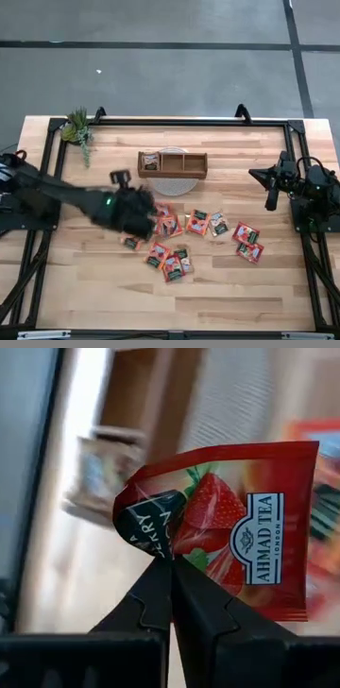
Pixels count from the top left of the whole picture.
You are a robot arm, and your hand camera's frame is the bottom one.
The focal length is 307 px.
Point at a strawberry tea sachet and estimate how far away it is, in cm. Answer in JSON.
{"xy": [240, 537], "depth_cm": 10.5}
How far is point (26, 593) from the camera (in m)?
0.448
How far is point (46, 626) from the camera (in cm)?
41.4
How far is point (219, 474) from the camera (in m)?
0.101
